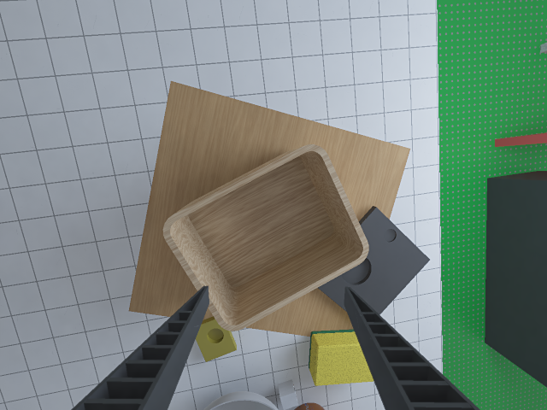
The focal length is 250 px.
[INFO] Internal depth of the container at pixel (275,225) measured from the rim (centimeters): 9.5
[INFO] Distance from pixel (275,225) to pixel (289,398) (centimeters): 27.8
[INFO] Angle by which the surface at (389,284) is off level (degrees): 0
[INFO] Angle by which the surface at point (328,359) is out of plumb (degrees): 90
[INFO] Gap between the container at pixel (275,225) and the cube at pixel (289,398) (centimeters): 18.3
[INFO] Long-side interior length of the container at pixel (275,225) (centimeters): 18.0
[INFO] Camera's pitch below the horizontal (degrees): 79
